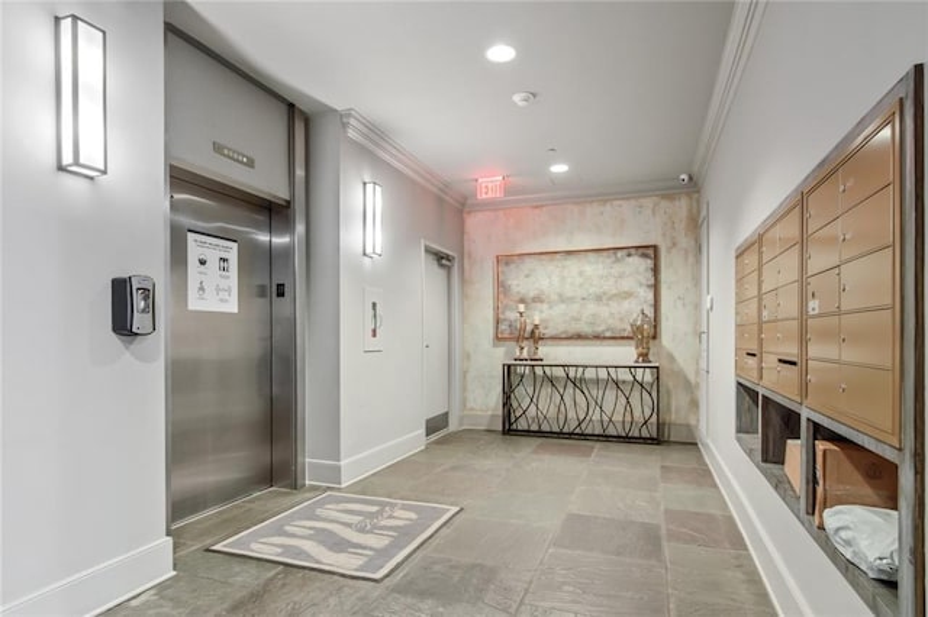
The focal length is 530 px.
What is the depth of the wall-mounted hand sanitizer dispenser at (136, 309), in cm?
220.9
